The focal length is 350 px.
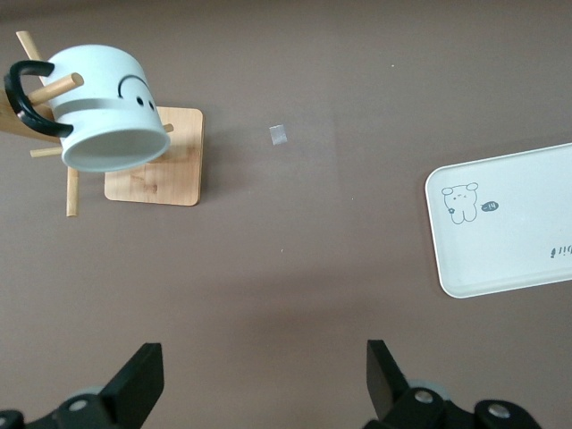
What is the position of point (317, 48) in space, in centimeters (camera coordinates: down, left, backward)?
(-27.7, -4.7, -56.1)

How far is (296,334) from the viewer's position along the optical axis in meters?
0.589

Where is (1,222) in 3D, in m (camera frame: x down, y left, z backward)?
(0.008, 0.501, -0.598)

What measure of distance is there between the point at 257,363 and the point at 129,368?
508 mm

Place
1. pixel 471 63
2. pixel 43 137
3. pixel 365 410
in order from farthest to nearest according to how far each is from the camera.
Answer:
pixel 365 410
pixel 471 63
pixel 43 137

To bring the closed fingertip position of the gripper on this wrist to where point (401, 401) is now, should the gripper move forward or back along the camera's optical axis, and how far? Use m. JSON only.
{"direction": "back", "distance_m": 0.059}

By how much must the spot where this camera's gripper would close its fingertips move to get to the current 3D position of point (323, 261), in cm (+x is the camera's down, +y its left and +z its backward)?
(1.0, -6.9, -41.6)

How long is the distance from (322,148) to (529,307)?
43.4 cm

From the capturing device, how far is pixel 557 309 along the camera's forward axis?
570 millimetres

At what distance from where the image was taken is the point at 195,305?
0.593 metres

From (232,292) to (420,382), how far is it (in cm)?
35.2

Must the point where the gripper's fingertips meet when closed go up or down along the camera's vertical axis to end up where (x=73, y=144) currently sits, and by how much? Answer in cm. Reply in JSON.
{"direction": "up", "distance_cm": 12.6}

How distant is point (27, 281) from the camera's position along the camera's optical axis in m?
0.602

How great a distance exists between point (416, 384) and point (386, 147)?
1.327 feet

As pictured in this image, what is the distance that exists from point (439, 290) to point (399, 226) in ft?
0.417

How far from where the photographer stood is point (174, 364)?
1.969ft

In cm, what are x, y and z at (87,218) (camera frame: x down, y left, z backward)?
(0.0, 34.7, -59.2)

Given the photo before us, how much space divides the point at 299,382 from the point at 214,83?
1.721 ft

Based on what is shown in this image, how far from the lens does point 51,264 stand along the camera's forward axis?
23.58 inches

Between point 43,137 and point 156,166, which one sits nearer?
point 43,137

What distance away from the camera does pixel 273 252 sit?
0.583 m

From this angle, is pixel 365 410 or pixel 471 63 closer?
pixel 471 63

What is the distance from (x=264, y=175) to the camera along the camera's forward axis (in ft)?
1.890

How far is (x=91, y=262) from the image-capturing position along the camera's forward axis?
596 millimetres

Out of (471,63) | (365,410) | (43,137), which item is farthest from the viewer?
(365,410)

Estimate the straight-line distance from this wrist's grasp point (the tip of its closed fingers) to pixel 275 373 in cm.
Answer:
47.6
